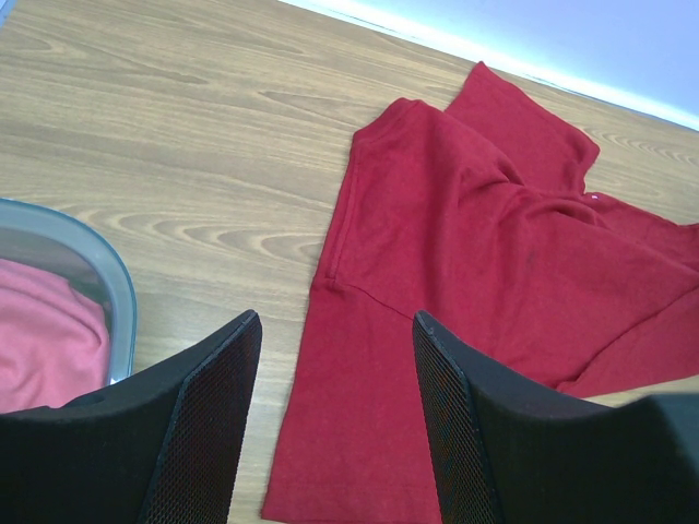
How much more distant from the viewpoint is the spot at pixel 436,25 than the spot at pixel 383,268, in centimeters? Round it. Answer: The front-to-back separation from the spot at pixel 383,268 back to the spot at pixel 436,25 is 16 cm.
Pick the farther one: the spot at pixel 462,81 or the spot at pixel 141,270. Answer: Looking at the spot at pixel 462,81 and the spot at pixel 141,270, the one further back is the spot at pixel 462,81.
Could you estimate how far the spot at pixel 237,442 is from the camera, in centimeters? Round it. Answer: In this image, the depth of the spot at pixel 237,442 is roughly 12 cm.
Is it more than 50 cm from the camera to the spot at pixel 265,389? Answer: no
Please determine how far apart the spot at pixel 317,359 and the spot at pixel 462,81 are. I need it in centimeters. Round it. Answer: Going straight from the spot at pixel 317,359 to the spot at pixel 462,81 covers 39 cm.
